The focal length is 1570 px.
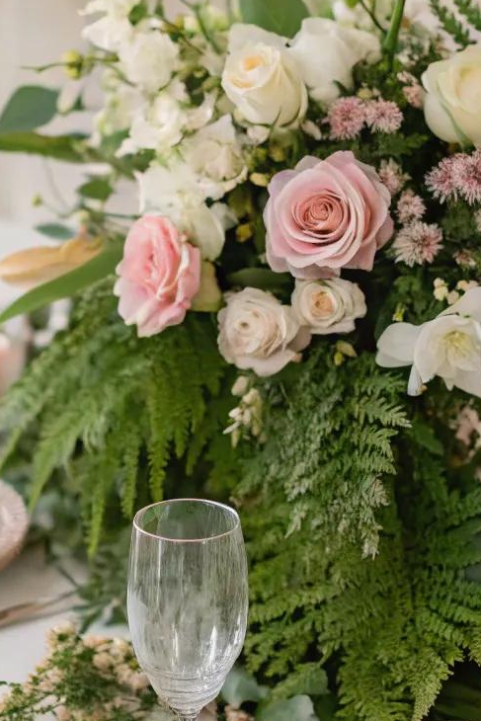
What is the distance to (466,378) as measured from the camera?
916 mm

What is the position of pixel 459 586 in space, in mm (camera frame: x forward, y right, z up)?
(930, 127, -131)

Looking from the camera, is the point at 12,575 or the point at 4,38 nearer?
the point at 12,575

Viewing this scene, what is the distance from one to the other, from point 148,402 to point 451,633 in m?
0.24

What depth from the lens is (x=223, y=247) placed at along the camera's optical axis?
1.02 metres

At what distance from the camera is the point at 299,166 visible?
952 millimetres

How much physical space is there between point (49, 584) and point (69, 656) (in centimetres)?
19

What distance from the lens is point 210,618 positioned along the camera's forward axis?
31.2 inches

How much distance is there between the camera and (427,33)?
104cm

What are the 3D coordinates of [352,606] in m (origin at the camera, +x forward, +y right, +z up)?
(0.95, 0.07, -0.15)

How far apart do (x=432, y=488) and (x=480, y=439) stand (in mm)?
191

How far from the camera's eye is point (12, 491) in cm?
126

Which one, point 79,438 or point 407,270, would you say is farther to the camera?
point 79,438

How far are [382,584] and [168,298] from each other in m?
0.22

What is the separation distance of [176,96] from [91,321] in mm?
168

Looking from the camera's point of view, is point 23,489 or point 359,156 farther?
point 23,489

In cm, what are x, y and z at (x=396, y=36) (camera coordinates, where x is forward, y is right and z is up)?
(100, 10, 21)

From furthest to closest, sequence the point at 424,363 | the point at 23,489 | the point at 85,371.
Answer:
the point at 23,489 → the point at 85,371 → the point at 424,363

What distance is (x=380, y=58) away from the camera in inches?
39.7

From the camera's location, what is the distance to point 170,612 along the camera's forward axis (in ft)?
2.59

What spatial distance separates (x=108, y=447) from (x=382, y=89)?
294mm

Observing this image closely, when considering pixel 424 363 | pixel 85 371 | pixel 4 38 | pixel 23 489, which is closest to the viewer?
pixel 424 363

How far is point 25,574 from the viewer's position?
1188mm
